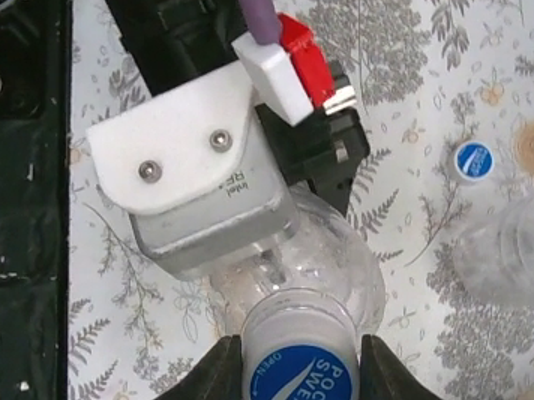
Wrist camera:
1. Is the cap located at (x=473, y=159)'s width bigger than 1 cm?
yes
2. How far does the camera sit from the cap located at (x=473, y=159)? Tell me briefly.
The camera is 40.7 cm from the cap located at (x=473, y=159).
